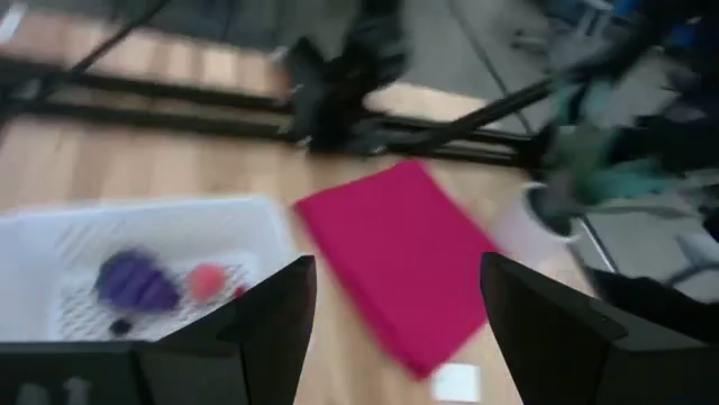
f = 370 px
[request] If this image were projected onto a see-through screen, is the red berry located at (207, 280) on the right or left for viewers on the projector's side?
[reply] left
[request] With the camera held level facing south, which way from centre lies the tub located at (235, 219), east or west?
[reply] east
